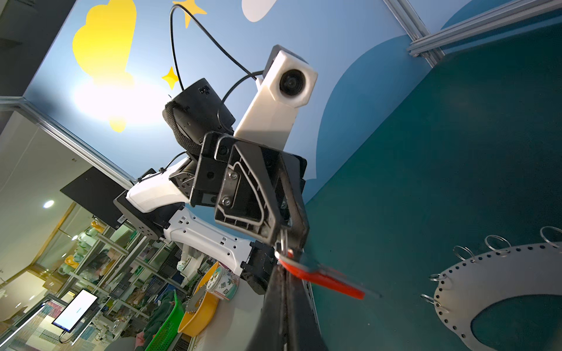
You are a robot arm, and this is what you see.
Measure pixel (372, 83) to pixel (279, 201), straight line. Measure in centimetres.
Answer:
Approximately 68.0 cm
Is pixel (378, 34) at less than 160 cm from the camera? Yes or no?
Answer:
Yes
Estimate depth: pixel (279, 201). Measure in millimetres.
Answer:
Approximately 148 mm
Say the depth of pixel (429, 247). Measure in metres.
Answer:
Approximately 0.313 m
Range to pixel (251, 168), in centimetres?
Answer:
Approximately 14.0 cm
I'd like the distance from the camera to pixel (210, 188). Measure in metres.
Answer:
Approximately 0.170 m
